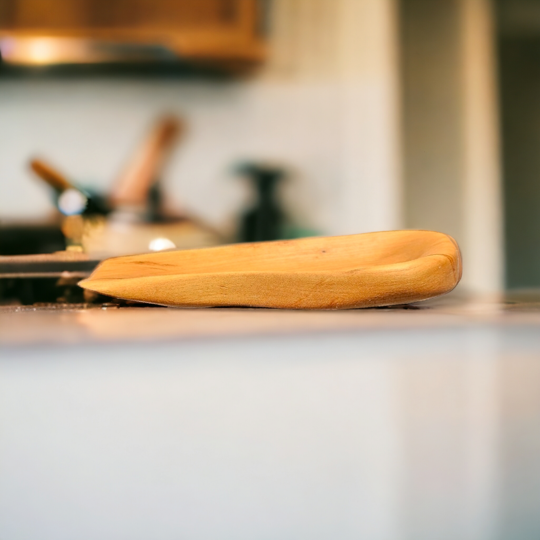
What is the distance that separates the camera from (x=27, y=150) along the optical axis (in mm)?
1042

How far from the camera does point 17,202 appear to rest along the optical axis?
1033 mm

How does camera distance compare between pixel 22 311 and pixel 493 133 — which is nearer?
pixel 22 311

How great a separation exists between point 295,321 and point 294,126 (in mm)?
975

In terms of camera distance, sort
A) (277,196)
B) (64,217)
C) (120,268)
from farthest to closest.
(277,196)
(64,217)
(120,268)

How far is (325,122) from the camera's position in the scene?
112 cm

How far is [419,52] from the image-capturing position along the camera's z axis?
45.1 inches

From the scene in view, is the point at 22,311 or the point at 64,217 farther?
the point at 64,217

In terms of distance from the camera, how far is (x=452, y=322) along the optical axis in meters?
0.22

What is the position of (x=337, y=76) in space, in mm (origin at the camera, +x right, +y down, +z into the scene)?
(172, -495, 1130)

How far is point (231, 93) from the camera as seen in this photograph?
1.08m

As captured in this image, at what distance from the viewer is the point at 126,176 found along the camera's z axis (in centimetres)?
104

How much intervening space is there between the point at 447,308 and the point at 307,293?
113mm

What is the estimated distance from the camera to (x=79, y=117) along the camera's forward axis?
40.9 inches

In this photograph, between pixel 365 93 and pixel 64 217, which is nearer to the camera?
pixel 64 217

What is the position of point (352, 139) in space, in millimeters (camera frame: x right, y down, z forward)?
(212, -335, 1130)

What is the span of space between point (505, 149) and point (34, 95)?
1.18m

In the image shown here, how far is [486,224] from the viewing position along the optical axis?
1150 mm

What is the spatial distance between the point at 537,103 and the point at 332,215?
25.0 inches

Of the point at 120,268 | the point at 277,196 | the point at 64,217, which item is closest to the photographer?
the point at 120,268

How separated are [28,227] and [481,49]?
1188mm

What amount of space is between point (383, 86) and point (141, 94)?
0.61 m

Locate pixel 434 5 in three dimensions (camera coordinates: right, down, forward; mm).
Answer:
(424, -680, 1136)
